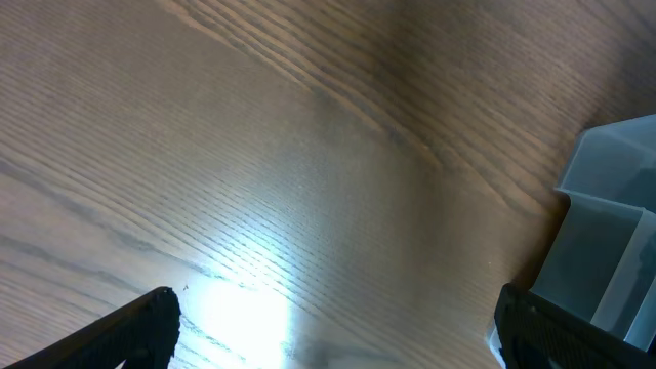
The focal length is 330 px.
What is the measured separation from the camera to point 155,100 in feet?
0.952

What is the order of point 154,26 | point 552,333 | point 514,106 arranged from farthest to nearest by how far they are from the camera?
point 514,106, point 154,26, point 552,333

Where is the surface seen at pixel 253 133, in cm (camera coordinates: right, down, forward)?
(-6.8, -4.6, 29.8)

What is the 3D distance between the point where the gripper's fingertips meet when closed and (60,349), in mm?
60

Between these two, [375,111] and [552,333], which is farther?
[375,111]

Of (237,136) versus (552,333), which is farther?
(237,136)

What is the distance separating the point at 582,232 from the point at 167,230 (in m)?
0.373

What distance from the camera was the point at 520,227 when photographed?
1.050 feet

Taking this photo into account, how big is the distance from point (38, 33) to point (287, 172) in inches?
9.47

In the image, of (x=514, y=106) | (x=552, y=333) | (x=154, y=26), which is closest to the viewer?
(x=552, y=333)

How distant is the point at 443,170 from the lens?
31.0 cm

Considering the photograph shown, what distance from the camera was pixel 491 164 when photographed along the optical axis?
1.025 feet

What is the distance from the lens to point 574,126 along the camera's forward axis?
31.4 centimetres

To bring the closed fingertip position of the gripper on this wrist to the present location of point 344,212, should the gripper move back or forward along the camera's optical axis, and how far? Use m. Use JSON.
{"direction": "forward", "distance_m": 0.214}

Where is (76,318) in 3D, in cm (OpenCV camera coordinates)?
(-23.5, 12.3, 30.4)

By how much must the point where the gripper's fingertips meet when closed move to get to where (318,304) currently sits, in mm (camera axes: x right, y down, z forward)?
(-10, 80, 221)

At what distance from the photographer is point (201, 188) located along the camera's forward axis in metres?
0.299

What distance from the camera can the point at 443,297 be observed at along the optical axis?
0.322m

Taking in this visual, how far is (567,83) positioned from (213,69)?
0.325 m

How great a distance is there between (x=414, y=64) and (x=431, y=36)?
29 millimetres

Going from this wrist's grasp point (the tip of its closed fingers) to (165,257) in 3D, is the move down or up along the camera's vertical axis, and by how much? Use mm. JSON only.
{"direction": "down", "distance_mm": 33}

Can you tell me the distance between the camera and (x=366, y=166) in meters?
0.306

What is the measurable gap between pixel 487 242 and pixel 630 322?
11.8 centimetres

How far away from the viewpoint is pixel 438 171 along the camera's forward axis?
310 millimetres

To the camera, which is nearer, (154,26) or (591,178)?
(154,26)

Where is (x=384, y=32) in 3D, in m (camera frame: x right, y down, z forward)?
(0.049, -0.137, 0.296)

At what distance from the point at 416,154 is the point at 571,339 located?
0.253 meters
